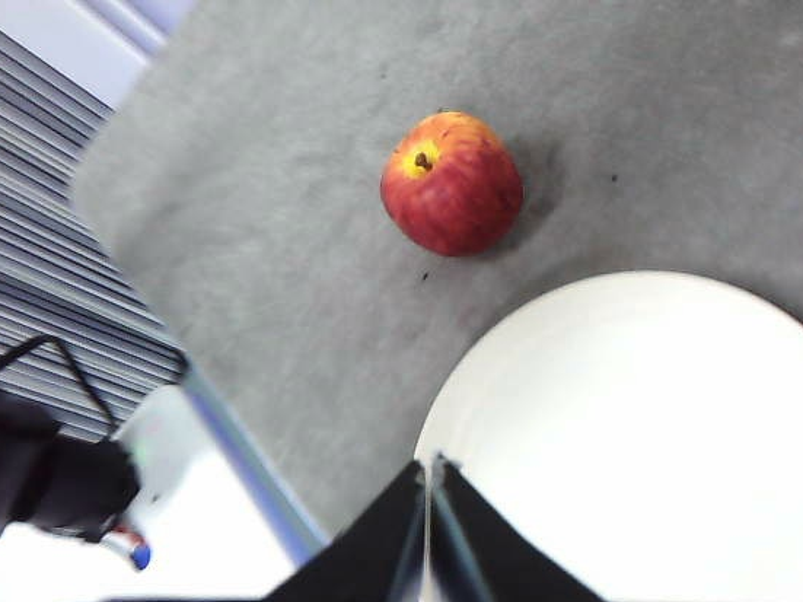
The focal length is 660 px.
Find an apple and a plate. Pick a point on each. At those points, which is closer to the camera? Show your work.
Apple: at (449, 182), depth ≈ 33.1 cm
Plate: at (666, 433), depth ≈ 29.8 cm
Depths: 29.8 < 33.1
Closer to the camera: plate
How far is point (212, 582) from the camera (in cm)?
40.4
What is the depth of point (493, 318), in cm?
36.6
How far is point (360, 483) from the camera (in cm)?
37.4
